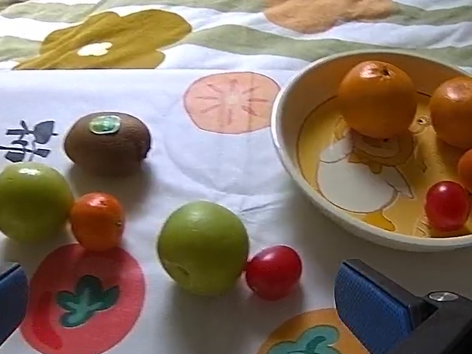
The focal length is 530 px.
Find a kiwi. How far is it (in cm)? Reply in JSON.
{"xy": [107, 142], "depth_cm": 36.1}
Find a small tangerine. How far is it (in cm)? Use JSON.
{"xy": [96, 220], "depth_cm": 31.7}
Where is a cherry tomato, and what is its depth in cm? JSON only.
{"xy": [274, 272], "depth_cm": 28.9}
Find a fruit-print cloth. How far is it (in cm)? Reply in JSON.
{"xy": [120, 352], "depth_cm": 28.2}
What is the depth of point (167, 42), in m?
0.82
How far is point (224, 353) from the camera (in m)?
0.28
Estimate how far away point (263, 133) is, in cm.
40.1
